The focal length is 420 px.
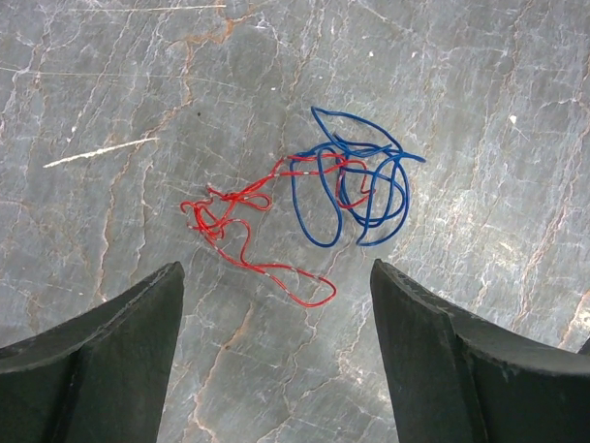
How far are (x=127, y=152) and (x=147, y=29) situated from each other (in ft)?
0.24

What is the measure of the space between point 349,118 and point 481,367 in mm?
204

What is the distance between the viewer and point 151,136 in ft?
0.81

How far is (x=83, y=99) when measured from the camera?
0.801 ft

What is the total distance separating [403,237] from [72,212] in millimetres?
202

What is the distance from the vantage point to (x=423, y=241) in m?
0.26

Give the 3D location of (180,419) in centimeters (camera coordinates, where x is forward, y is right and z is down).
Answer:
(25.4, -7.1, 12.2)

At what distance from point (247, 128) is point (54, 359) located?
200mm

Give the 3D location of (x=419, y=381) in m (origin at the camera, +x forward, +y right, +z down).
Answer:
(0.100, 0.029, 0.038)

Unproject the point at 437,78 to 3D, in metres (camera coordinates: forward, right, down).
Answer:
(0.257, 0.087, -0.088)

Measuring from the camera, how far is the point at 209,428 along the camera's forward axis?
0.839 feet

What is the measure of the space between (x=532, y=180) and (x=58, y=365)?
0.28 metres

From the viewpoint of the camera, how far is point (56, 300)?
0.25m

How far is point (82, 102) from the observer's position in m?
0.24

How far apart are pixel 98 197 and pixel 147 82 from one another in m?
0.07

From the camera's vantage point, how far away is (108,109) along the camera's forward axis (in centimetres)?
24.5

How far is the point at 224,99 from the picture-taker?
24.9 cm

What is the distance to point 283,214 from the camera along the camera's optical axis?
0.833 feet
